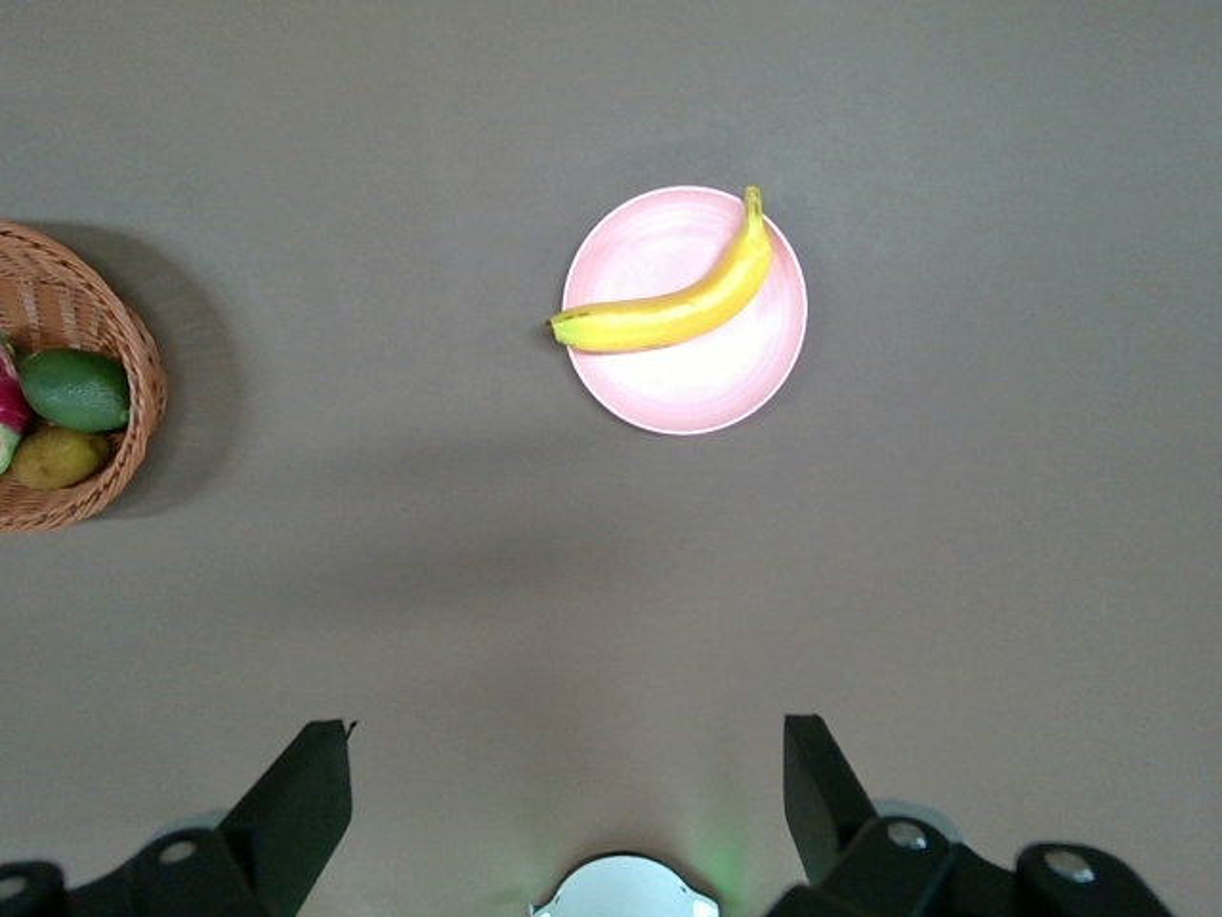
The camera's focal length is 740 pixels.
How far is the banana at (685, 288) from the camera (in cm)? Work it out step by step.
Physical size ≈ 16.1 cm
Edges: (591, 351), (766, 235)
Size in pixels = √((766 - 591)² + (351 - 235)²) = 210 px
Distance = focal length · physical size / size in pixels = 740 · 16.1 / 210 = 56.7 cm
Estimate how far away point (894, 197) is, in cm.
60.1
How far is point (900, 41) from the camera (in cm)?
57.7
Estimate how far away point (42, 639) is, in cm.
67.7
